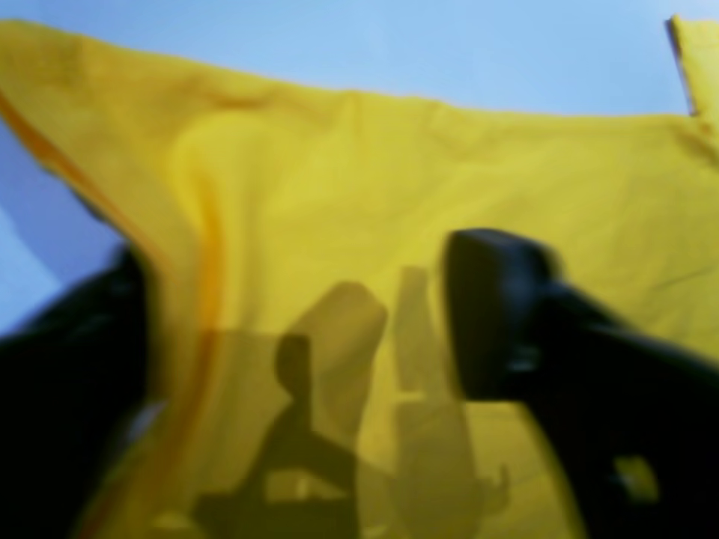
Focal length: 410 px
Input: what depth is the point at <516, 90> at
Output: 19.2 cm.
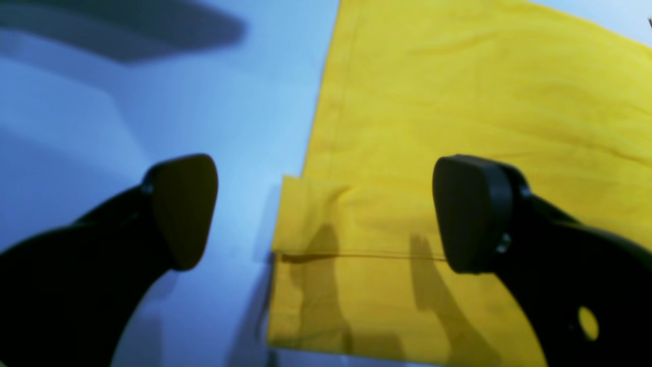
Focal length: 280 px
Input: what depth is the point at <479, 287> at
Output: 20.7 cm.
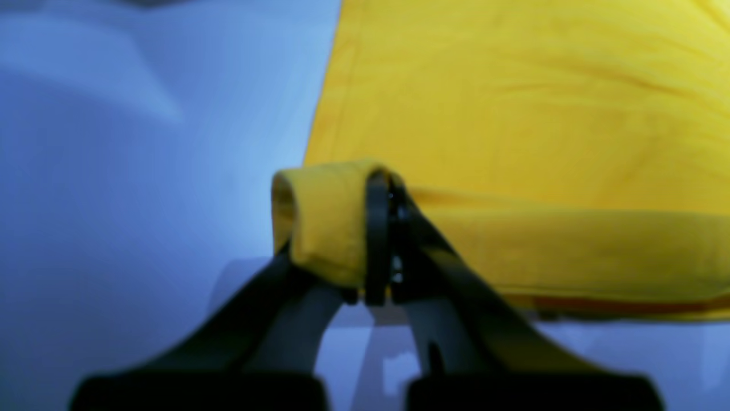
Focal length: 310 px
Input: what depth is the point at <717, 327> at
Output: 21.4 cm.
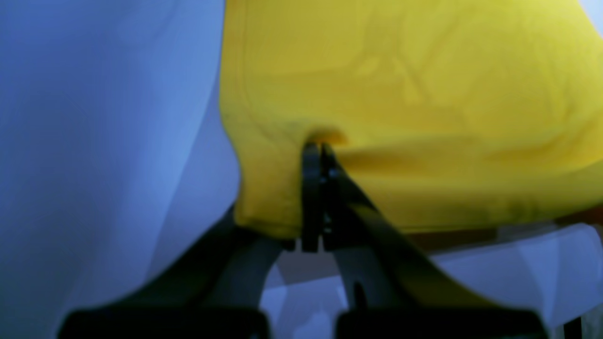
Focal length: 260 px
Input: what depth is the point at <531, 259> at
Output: 23.0 cm.
